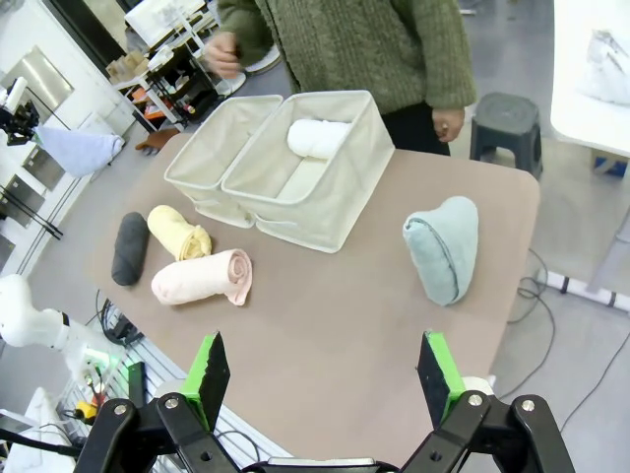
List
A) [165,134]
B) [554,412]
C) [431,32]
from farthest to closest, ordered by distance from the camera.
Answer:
[165,134] > [554,412] > [431,32]

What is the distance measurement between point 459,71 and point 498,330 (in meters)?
0.466

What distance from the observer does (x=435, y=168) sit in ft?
2.134

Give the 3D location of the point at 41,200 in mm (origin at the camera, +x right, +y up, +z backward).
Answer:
(-3223, 533, -3305)

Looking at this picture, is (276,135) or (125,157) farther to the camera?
(125,157)

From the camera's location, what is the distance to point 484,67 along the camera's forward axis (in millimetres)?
2032

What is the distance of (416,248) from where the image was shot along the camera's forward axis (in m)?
0.393

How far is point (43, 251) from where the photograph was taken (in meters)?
3.421

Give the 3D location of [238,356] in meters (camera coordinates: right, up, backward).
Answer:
(-0.139, -0.198, -0.614)

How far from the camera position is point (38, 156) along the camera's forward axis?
3.144m

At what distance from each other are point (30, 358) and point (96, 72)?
10.845 ft

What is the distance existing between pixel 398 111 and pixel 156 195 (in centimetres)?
74.7

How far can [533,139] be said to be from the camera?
1244 millimetres

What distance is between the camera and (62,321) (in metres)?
0.829

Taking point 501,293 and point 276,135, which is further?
point 276,135

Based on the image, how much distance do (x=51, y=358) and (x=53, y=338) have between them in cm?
218.1

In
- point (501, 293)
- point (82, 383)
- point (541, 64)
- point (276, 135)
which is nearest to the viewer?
point (501, 293)

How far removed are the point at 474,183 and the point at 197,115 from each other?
3.029 m

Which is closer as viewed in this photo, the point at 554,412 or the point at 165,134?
the point at 554,412

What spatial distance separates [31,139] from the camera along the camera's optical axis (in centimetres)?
62.8

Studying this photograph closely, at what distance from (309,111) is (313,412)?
0.599m

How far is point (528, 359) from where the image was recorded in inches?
45.95

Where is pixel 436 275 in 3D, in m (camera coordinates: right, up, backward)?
(0.155, -0.038, -0.444)
